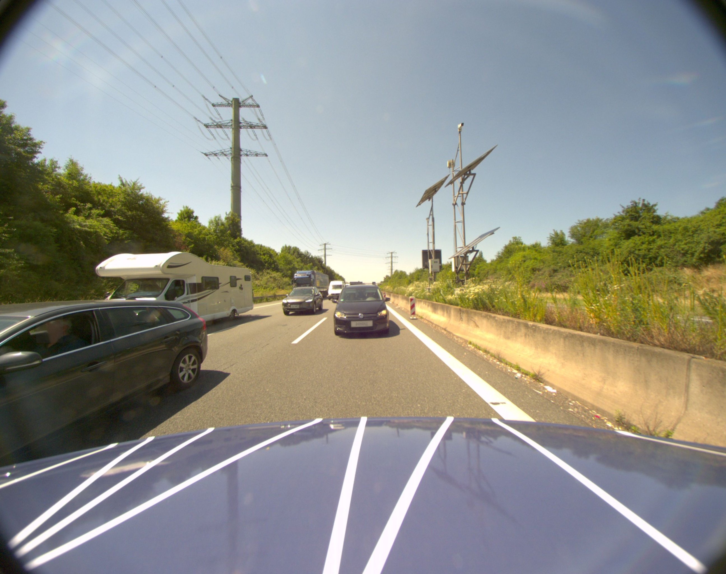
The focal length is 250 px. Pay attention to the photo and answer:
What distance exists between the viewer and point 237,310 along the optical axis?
1340 cm

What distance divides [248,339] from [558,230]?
158 feet

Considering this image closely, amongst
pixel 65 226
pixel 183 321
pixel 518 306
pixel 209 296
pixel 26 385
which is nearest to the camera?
pixel 26 385

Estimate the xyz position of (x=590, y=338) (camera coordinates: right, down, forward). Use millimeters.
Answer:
(3298, 709, 3724)

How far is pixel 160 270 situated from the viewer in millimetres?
8641

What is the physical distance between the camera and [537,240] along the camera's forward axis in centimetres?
5497

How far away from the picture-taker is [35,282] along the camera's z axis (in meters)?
13.1

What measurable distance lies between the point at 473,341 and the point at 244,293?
12.3m

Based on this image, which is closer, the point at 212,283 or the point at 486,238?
the point at 486,238

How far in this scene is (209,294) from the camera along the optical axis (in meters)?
11.1

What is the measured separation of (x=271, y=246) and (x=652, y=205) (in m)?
68.5

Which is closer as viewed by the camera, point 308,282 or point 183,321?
point 183,321

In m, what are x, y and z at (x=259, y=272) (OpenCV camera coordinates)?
(-19.95, -3.40, 48.44)

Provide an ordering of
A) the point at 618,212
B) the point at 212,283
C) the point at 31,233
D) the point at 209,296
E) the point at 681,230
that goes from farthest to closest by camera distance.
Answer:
the point at 618,212
the point at 681,230
the point at 31,233
the point at 212,283
the point at 209,296

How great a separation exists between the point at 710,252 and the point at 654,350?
31961 mm

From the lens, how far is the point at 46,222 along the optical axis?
15843 mm

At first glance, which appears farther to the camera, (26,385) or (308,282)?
(308,282)

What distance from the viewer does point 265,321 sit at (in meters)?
13.3

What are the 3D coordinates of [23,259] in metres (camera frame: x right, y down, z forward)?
(-17.68, -1.59, 13.21)

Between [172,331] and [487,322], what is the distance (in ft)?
19.8

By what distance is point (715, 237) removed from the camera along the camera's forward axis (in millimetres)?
20080

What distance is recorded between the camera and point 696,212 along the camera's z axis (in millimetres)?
23201

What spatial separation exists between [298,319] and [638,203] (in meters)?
38.2
